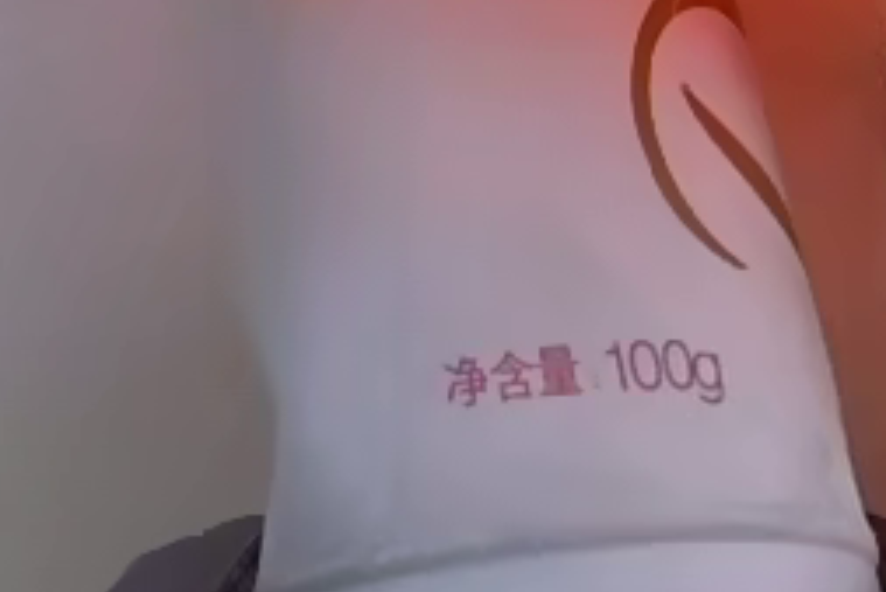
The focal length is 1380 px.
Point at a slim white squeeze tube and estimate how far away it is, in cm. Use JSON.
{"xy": [572, 576], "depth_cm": 7.5}
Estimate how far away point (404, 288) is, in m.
0.083
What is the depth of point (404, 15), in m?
0.091
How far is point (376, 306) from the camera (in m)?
0.083
